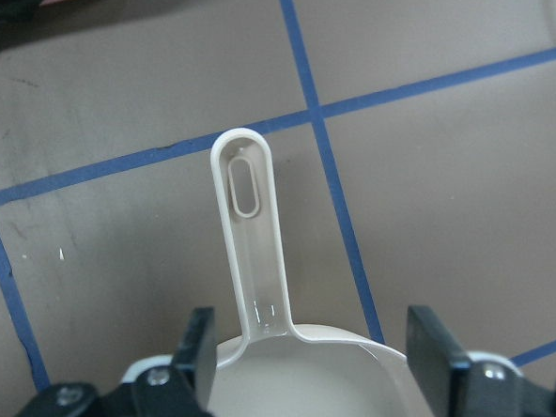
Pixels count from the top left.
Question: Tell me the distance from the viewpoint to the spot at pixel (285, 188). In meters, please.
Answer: 0.324

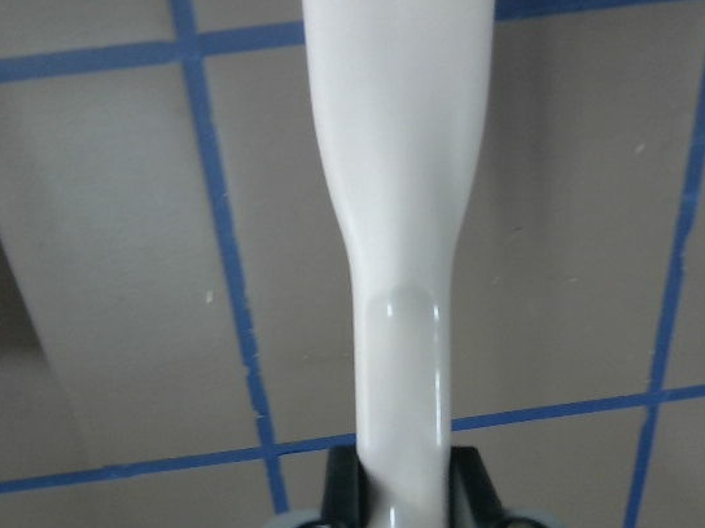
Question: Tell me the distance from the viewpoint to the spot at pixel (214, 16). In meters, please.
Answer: 0.261

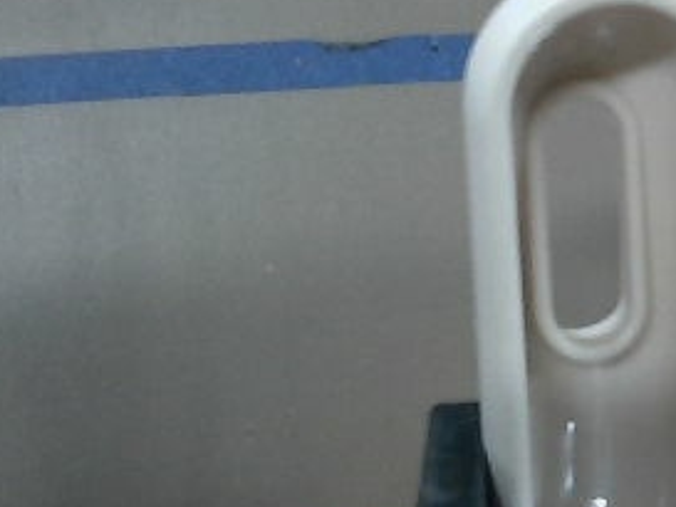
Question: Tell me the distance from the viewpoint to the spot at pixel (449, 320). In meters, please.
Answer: 0.239

